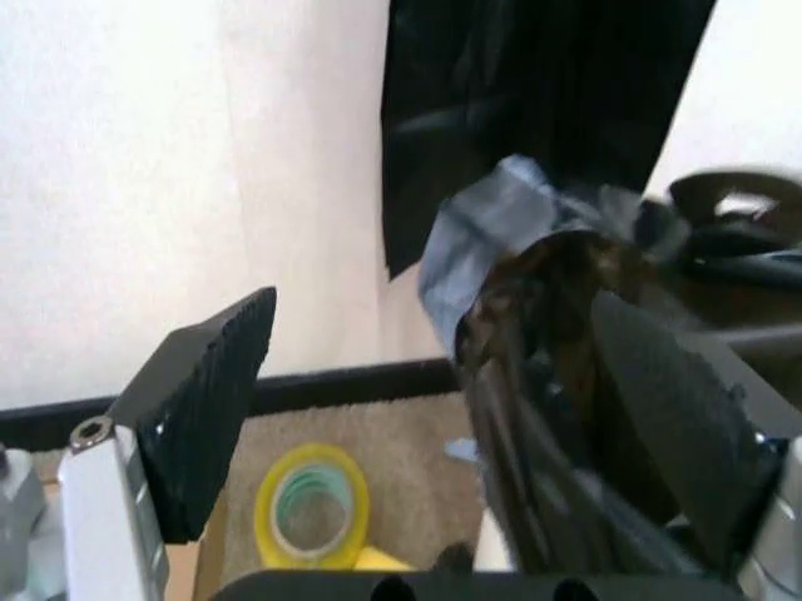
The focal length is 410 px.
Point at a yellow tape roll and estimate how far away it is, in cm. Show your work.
Location: (330, 460)
Endpoints: (256, 504), (369, 507)
Span in the image = sqrt((369 - 256)^2 + (507 - 504)^2) = 113 px
Physical span: about 12.0 cm
Depth = focal length * physical span / span in the image = 410 * 12.0 / 113 = 43.5 cm
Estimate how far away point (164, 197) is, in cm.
38.9
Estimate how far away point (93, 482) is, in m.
0.063
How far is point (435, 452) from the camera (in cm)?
54.2
